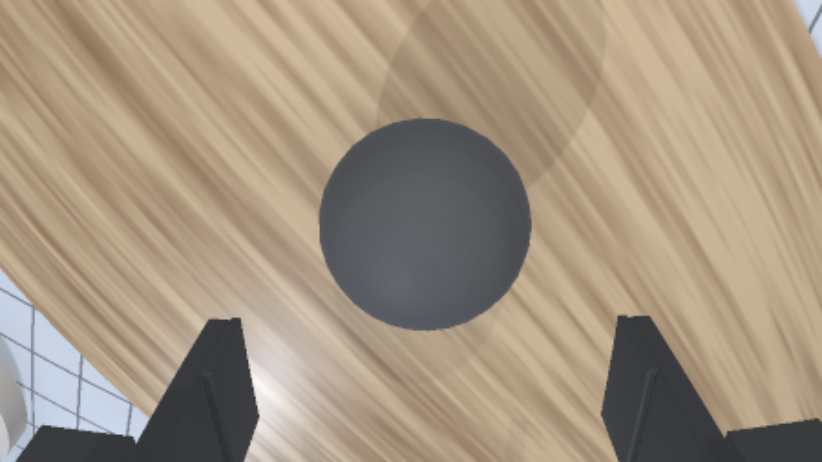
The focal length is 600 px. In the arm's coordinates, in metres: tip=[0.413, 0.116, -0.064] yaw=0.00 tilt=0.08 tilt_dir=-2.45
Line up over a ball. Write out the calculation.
Ball: pixel (424, 223)
Where the gripper would land: (437, 285)
Offset right in the image ≈ -0.003 m
Offset up in the image ≈ 0.014 m
Image right, in the arm's axes = (cos(yaw), sin(yaw)) = (cos(0.00), sin(0.00)) = (1.000, 0.000)
Image up, in the arm's axes = (-sin(yaw), cos(yaw)) = (0.000, 1.000)
Move = offset right × image right + offset up × image up = -0.003 × (1.000, 0.000) + 0.014 × (0.000, 1.000) = (-0.003, 0.014) m
Goal = tip + move = (0.413, 0.116) + (-0.003, 0.014) = (0.410, 0.130) m
Distance to move = √((-0.003)² + 0.014²) = 0.014 m
Already lined up (within 0.02 m)? 0.014 < 0.02, so yes
